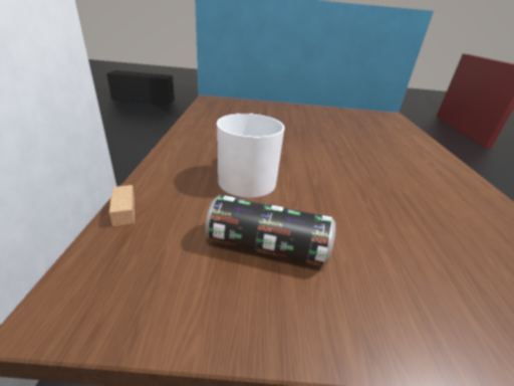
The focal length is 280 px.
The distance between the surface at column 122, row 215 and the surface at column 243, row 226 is 0.150 meters.
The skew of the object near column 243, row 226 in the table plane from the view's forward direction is 79 deg.
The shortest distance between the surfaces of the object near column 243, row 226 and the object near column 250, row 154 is 0.063 meters.
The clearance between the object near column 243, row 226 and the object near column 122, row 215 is 0.097 meters.
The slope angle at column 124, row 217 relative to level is 90 deg.
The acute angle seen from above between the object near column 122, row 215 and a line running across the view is 71 deg.
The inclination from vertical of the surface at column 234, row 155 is 1 deg.
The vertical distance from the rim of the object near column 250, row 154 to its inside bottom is 0.092 meters.
